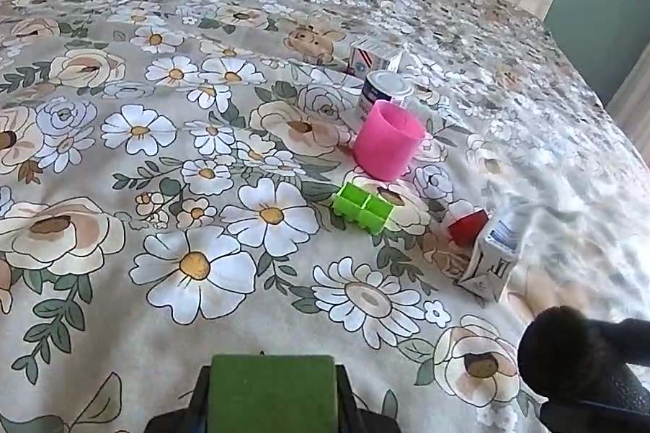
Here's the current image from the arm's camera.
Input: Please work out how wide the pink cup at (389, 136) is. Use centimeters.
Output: around 5.2 cm
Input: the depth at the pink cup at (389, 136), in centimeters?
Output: around 36.6 cm
